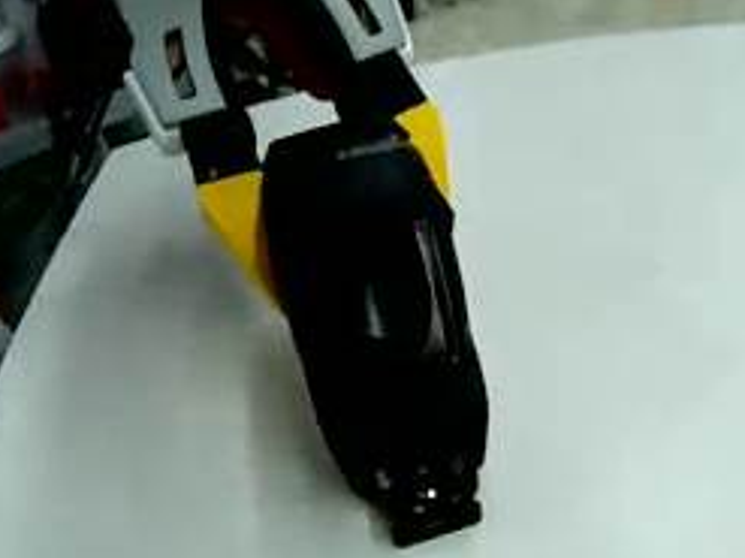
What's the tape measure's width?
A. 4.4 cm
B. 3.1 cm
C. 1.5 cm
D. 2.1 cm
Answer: A
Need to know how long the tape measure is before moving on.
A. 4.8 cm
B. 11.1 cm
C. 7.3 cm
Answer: B
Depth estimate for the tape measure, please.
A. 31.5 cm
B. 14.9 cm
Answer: B
